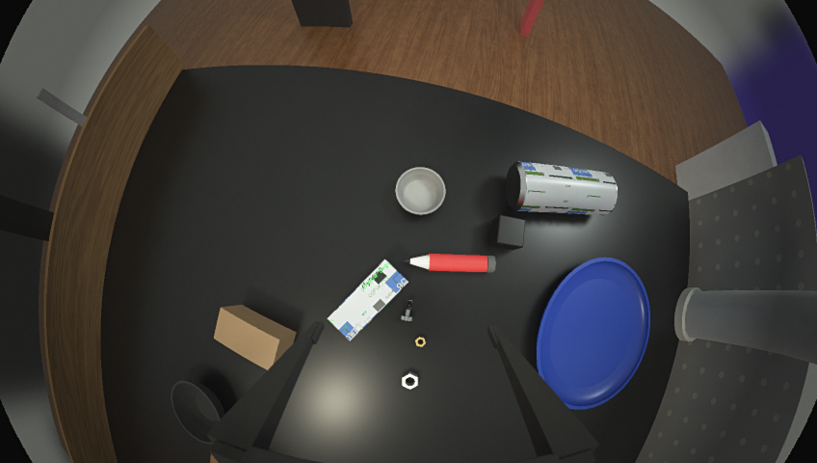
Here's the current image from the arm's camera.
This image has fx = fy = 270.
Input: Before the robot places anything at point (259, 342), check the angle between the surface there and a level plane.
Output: 0°
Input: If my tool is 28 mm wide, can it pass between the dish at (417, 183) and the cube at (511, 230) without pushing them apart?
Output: yep
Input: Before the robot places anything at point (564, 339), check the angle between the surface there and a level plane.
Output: 0°
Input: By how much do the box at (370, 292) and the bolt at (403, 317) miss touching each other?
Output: 13 mm
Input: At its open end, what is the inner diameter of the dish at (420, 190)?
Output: 48 mm
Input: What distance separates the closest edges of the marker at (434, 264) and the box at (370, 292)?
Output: 12 mm
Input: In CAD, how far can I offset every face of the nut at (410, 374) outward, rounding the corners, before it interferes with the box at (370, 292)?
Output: 67 mm
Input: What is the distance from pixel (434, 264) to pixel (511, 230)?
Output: 86 mm
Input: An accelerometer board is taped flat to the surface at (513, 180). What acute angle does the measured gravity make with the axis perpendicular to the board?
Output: 90°
